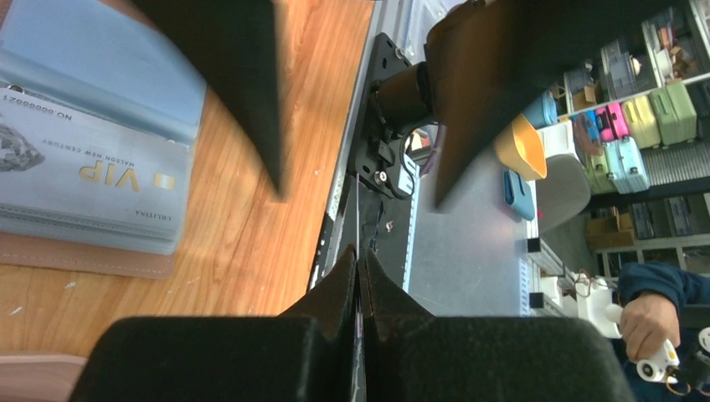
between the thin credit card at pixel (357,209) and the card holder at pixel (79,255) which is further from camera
The thin credit card.
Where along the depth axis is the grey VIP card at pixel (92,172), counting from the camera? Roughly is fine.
Around 18 cm.
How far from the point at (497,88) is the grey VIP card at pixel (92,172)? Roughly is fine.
Around 19 cm.
